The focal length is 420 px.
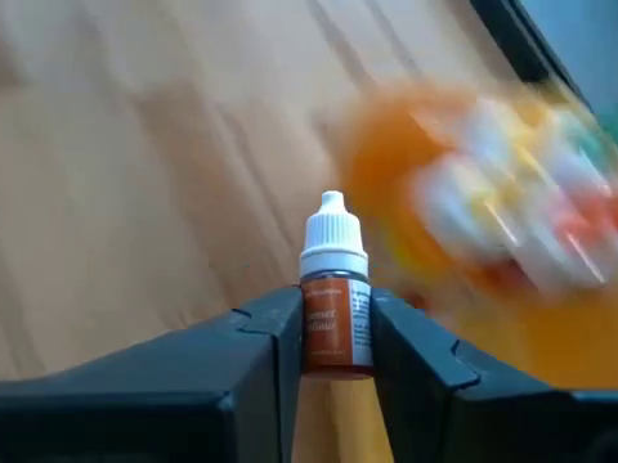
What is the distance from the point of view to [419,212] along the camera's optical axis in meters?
0.152

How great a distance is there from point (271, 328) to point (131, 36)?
22.7cm

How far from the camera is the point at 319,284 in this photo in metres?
0.097

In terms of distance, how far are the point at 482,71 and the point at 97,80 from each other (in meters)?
0.263

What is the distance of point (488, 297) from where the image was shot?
0.580 feet

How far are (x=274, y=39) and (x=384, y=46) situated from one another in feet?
0.259

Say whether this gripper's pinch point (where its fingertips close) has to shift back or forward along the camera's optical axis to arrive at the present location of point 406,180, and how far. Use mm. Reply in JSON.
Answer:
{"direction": "forward", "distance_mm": 50}

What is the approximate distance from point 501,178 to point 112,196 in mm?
173

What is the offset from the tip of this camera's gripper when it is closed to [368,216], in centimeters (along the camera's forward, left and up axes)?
(6.5, -1.7, 2.5)

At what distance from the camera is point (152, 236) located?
202 millimetres

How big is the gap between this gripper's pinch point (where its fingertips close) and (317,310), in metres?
0.016

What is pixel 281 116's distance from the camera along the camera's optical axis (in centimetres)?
24.7

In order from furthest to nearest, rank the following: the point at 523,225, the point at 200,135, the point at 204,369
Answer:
1. the point at 200,135
2. the point at 523,225
3. the point at 204,369

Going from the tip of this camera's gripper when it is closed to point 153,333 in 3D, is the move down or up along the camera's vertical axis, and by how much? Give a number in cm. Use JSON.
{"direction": "down", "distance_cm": 2.8}

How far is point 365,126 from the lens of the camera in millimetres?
174

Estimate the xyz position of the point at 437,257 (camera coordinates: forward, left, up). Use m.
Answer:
(0.152, -0.046, -0.009)

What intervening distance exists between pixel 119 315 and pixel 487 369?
16.7 cm

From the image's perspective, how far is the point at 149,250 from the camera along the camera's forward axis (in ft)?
0.655

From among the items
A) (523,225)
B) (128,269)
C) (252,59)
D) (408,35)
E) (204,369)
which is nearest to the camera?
(204,369)

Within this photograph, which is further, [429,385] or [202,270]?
[202,270]

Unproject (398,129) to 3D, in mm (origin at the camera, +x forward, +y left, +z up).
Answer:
(165, -35, 41)

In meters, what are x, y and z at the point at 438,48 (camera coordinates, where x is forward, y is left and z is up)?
(0.306, -0.095, 0.135)

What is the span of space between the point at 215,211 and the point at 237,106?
0.067 metres

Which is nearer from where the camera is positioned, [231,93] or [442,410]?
[442,410]

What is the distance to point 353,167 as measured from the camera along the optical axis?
174mm

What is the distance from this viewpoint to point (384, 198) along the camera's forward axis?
6.51 inches
